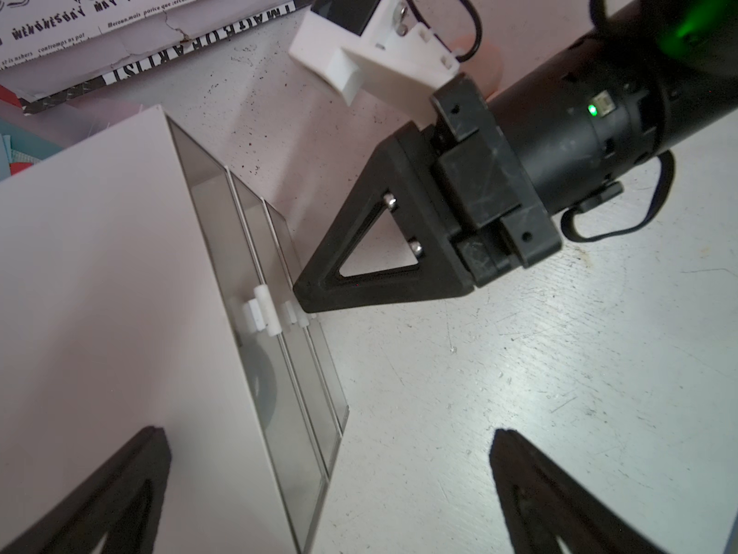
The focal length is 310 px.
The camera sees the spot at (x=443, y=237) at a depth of 11.8cm.
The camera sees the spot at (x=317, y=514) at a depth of 11.4cm.
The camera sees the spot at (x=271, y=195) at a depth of 25.0cm.
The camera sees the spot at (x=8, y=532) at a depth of 9.7cm.
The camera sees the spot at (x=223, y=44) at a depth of 26.1cm.
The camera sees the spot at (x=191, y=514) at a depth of 9.6cm.
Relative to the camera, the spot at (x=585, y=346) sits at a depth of 23.6cm.
